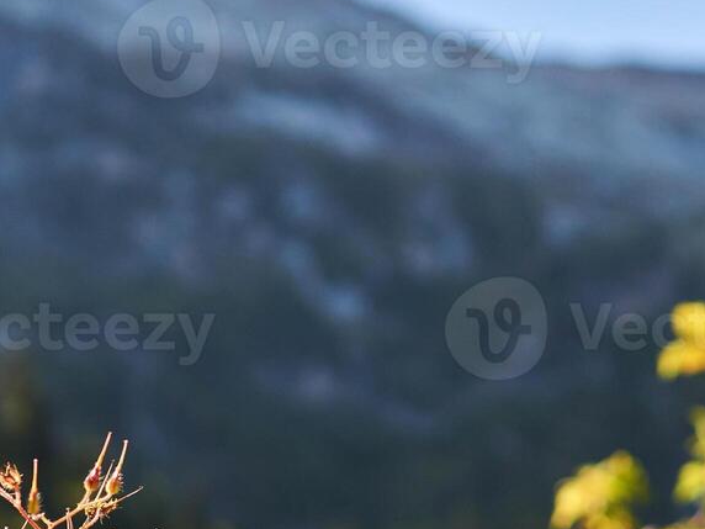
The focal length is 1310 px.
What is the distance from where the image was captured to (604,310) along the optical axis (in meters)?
14.4

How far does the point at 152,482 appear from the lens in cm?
6941

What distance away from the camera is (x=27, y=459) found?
44.6 m

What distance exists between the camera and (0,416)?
50.6 metres
